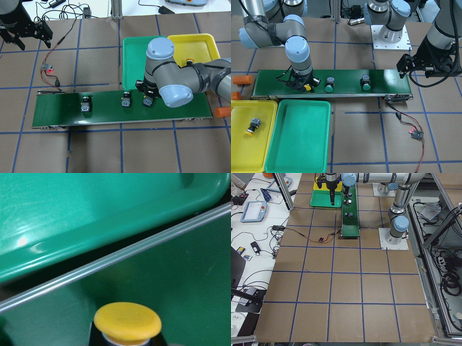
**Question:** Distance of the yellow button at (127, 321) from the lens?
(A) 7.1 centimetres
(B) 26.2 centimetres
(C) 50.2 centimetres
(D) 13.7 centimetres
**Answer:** D

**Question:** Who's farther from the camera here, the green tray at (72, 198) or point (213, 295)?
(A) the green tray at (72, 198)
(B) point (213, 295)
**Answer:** A

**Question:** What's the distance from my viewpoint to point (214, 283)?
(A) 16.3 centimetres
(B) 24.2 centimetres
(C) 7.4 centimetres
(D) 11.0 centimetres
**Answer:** A

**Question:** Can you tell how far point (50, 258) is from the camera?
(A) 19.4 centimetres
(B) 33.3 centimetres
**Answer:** A

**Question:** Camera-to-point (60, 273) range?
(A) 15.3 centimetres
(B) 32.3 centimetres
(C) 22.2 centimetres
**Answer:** C

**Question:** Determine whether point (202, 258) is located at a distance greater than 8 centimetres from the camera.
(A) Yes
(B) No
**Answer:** A

